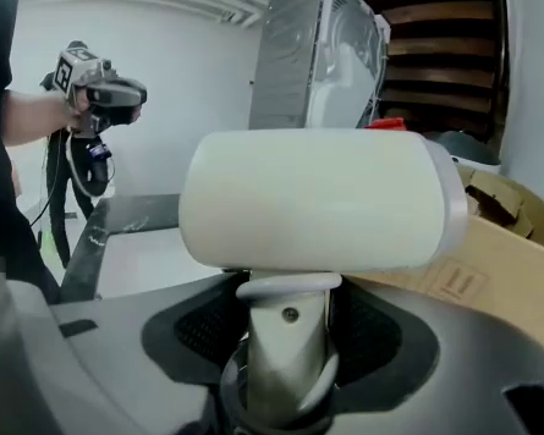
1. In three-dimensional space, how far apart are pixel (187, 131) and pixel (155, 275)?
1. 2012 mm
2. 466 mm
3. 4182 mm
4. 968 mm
1.
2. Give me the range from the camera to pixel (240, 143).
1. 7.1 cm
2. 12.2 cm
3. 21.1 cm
1.
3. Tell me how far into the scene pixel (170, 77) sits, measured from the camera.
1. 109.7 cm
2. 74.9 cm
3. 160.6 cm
3.
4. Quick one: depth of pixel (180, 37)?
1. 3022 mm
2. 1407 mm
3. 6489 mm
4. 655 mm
2.
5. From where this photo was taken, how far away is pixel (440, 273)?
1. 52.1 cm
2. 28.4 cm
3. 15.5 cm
3.
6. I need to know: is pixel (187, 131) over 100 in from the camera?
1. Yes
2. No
2.
